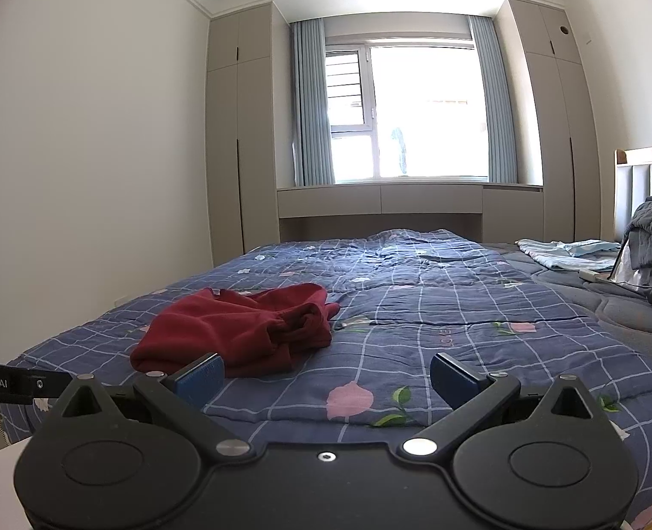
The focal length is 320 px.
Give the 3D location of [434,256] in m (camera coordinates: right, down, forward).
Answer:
(0.356, -0.031, 1.013)

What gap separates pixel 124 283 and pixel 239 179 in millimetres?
1116

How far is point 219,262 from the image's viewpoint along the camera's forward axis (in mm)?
2322

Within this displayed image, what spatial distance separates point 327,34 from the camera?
2.408 meters

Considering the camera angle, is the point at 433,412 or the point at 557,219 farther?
the point at 557,219

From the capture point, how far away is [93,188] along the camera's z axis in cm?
121.8

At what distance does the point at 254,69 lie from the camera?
2.017 metres

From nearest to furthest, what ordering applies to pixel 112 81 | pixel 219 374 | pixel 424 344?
pixel 219 374 → pixel 424 344 → pixel 112 81

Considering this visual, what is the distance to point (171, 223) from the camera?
1.852 meters

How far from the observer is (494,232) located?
192.0 cm

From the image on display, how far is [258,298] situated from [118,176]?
137.6 cm

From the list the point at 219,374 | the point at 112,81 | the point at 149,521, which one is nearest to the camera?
the point at 149,521

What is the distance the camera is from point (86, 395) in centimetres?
6.8

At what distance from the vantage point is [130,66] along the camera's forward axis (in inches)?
51.55

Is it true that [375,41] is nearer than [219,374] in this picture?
No

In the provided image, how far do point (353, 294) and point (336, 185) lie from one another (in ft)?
5.079

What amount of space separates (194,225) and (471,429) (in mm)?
2267

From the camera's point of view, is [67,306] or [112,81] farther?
[112,81]

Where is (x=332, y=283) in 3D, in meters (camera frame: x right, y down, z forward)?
(0.016, 0.044, 0.768)

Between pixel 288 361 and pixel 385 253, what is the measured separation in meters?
0.879

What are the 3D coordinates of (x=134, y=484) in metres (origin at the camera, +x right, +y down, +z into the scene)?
(-0.033, 0.037, 0.038)

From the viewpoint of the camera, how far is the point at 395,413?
0.788ft

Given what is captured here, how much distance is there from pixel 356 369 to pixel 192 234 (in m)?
2.014
